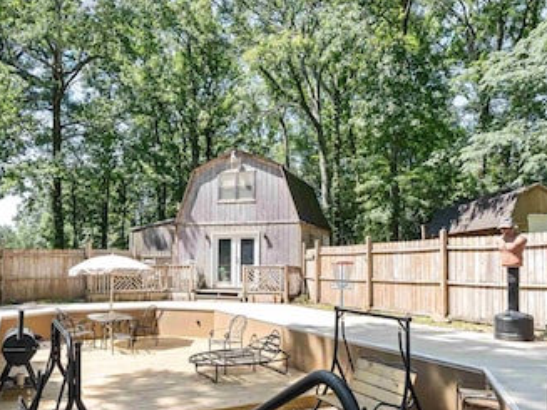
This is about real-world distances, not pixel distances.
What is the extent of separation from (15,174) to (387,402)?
1917cm

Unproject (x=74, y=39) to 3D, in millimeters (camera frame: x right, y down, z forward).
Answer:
(-8208, -6699, 19658)

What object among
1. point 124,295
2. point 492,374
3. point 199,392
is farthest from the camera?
point 124,295

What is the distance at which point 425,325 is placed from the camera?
9.14m

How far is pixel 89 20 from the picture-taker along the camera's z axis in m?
19.6

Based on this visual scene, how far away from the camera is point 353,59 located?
60.3 feet

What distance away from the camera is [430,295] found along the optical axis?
1004cm

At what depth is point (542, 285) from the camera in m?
8.03

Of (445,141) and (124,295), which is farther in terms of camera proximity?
(445,141)

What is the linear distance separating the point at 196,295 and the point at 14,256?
5881 millimetres

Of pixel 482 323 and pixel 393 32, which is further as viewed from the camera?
pixel 393 32

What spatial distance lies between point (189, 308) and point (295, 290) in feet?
13.4

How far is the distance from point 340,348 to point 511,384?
9.49ft

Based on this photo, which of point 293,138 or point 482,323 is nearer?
point 482,323

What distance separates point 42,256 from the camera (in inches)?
593

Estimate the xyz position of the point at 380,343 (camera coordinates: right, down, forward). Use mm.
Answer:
(1568, 2063, 6693)

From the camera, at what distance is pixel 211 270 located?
16319mm

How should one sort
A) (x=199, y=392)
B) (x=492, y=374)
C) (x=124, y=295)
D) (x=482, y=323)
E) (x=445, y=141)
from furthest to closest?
1. (x=445, y=141)
2. (x=124, y=295)
3. (x=482, y=323)
4. (x=199, y=392)
5. (x=492, y=374)

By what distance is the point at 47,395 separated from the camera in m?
6.68

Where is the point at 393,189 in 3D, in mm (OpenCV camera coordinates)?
(4856, -521, 19060)

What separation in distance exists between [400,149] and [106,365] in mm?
14278

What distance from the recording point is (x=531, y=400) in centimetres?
387

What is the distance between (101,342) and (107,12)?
14629 mm
